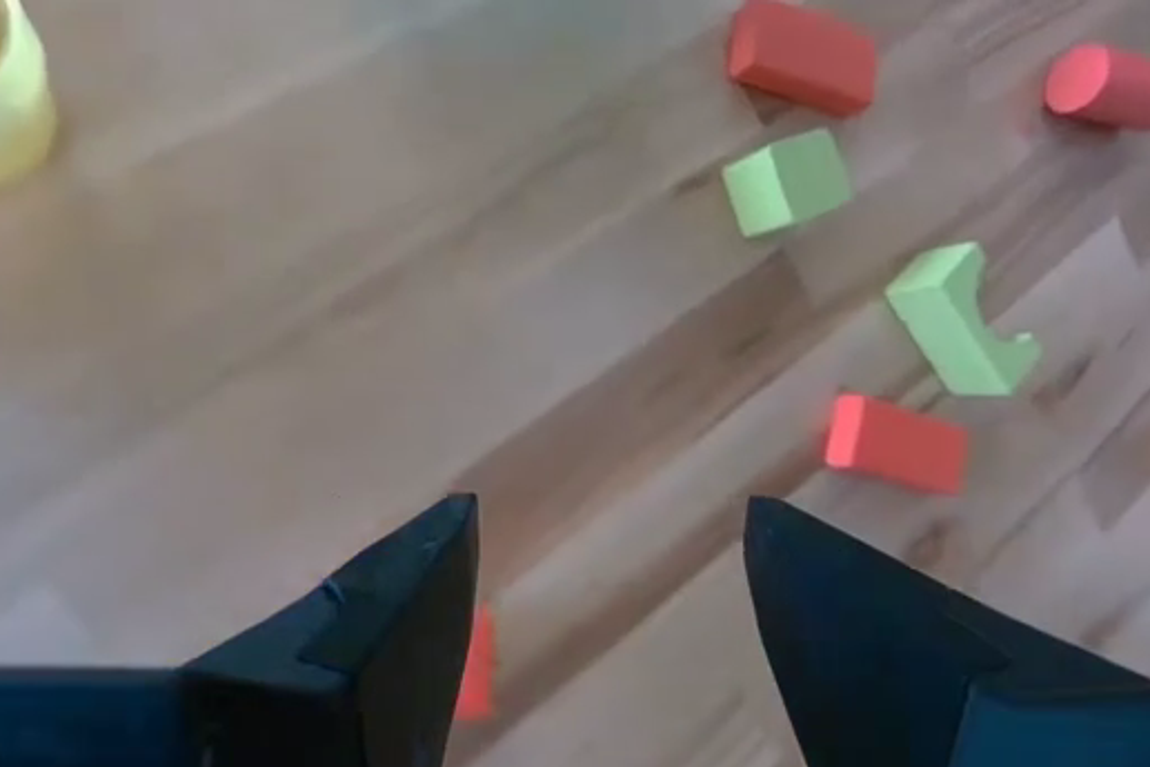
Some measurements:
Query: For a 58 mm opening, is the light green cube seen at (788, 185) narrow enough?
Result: yes
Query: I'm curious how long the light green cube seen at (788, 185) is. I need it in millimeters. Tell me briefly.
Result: Estimated 43 mm.
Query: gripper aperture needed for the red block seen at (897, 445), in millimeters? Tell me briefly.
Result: 30 mm wide.
